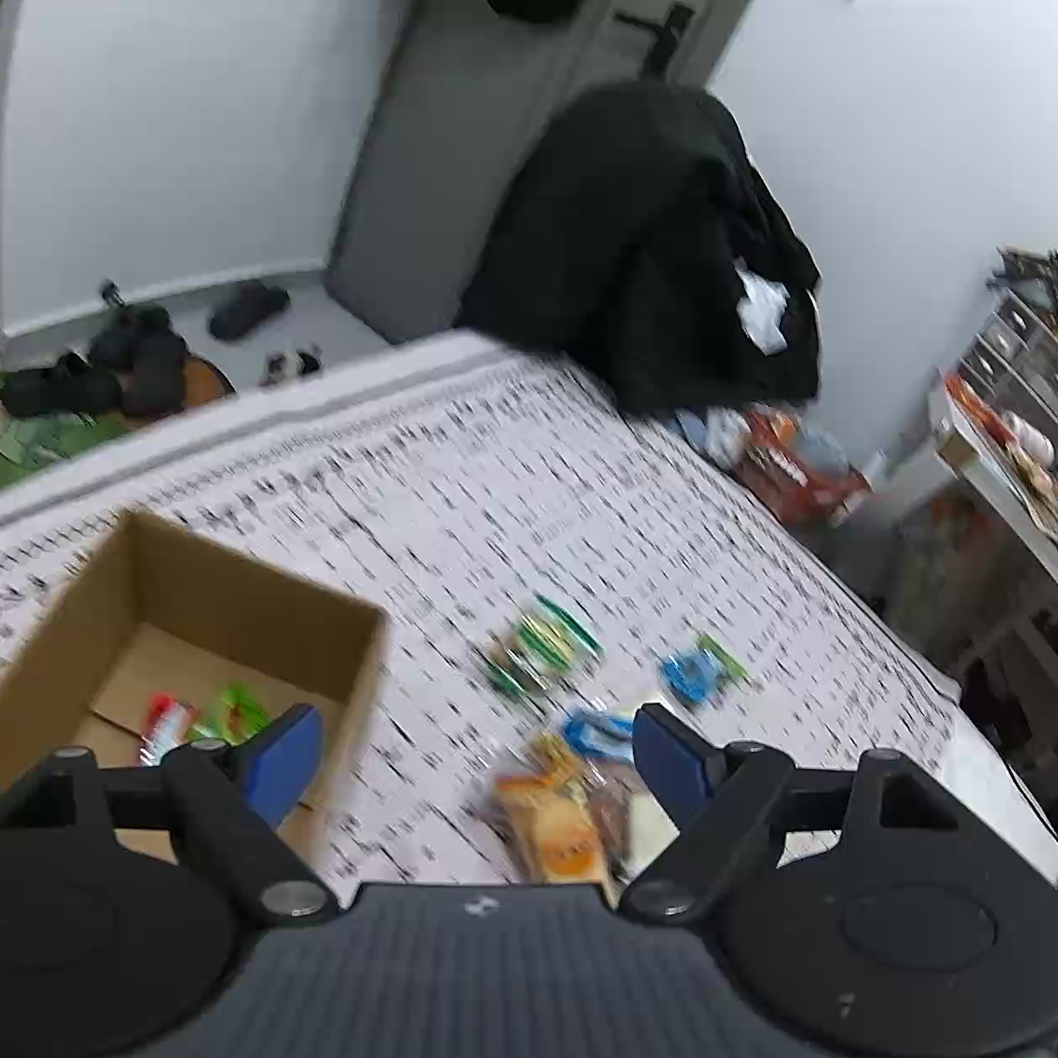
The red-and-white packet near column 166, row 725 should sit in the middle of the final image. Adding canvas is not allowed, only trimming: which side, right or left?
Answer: Right.
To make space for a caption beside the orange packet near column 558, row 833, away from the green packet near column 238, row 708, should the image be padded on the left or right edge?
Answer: Right.
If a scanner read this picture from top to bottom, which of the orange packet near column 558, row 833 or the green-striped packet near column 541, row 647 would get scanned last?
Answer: The orange packet.
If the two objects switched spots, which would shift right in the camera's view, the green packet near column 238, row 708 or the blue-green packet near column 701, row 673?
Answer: The green packet.
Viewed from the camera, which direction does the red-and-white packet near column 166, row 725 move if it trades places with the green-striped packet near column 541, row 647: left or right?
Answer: Right.
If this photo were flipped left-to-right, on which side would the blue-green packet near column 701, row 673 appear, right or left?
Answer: Left.
